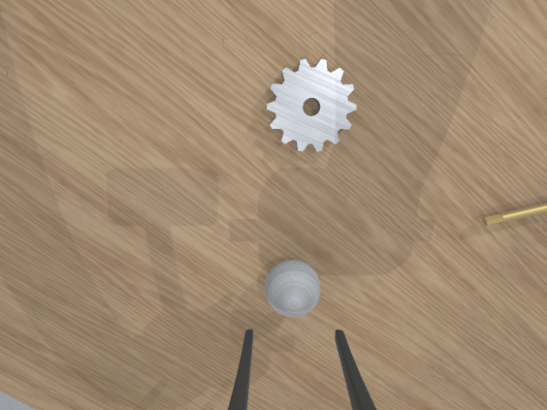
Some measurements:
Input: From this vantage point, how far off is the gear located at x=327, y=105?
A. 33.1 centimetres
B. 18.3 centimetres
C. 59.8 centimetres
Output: B
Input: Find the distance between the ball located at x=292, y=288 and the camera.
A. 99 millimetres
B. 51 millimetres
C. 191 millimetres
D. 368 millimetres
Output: C
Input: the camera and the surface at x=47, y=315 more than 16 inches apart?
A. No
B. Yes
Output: A
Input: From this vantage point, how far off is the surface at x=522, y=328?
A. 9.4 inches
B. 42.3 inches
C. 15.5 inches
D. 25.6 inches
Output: A
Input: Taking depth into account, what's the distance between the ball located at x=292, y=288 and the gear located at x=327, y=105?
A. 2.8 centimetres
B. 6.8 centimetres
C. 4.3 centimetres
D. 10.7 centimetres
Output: D
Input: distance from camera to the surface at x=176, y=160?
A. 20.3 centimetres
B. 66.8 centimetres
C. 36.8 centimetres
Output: A
